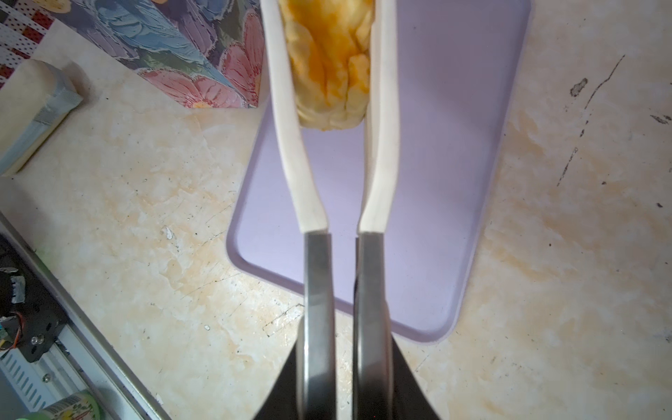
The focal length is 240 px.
What's the length of the vector from point column 382, row 222 to point column 181, row 131?
[a] 222 mm [b] 367 mm
-> b
Measure point column 172, row 352 to point column 324, row 267, straight line.
[a] 171 mm [b] 348 mm [c] 84 mm [d] 42 mm
-> b
What's the distance to point column 172, row 352 from the camera position?
[a] 161 mm [b] 48 mm [c] 88 mm [d] 293 mm
-> d
Guess how far point column 569, row 43 is from the lens.
[a] 251 mm [b] 150 mm [c] 53 mm [d] 89 mm
-> a
Which is nearer in depth, point column 75, row 104 or point column 324, row 267?
[a] point column 324, row 267 [b] point column 75, row 104
-> a
Can you estimate how far point column 569, row 43 is from point column 115, row 97?
[a] 420 mm [b] 856 mm [c] 294 mm [d] 599 mm
-> d
